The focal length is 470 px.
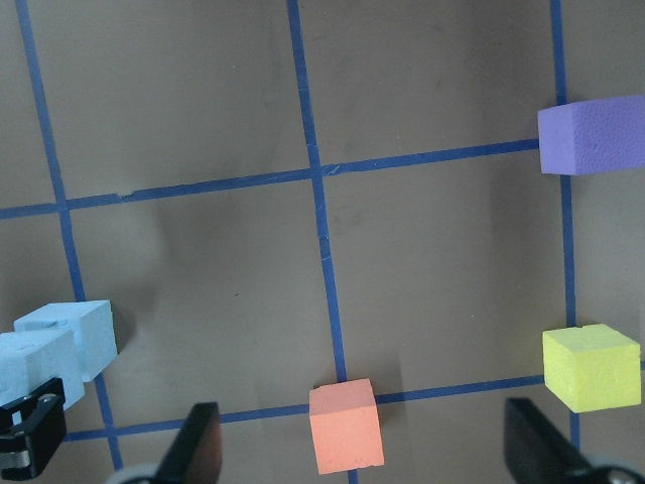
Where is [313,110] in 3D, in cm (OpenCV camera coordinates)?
(-0.9, -12.2, 43.0)

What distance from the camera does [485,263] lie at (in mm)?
457

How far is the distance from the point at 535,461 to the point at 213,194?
0.37 m

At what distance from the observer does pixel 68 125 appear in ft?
1.41

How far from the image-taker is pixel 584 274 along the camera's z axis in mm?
460

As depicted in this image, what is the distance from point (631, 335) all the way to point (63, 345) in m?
0.53

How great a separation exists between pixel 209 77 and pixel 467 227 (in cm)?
27.8

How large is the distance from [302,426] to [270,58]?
360 millimetres

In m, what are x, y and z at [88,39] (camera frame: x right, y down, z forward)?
(-0.211, -0.182, 0.416)

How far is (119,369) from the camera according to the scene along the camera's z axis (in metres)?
0.47

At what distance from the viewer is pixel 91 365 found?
1.346 feet

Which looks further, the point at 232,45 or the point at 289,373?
the point at 289,373

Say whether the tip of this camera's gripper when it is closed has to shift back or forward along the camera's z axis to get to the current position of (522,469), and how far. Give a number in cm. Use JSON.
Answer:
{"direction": "back", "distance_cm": 2.8}

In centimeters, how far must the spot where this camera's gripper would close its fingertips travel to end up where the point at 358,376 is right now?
32.3

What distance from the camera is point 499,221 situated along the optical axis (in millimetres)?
450

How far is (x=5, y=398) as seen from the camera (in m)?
0.32

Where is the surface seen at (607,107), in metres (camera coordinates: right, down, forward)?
(0.226, -0.109, 0.371)

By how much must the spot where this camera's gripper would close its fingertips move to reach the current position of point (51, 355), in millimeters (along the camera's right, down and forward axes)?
(-222, 29, 200)

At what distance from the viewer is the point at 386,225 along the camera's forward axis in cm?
44.9

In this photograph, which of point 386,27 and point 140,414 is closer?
point 386,27

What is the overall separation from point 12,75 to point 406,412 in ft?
1.62

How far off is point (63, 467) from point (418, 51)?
544 mm

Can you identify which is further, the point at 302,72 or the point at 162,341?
the point at 162,341

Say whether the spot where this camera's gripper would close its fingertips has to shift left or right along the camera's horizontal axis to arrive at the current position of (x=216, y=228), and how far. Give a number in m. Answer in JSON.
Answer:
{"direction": "left", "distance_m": 0.115}

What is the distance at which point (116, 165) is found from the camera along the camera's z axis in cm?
43.5
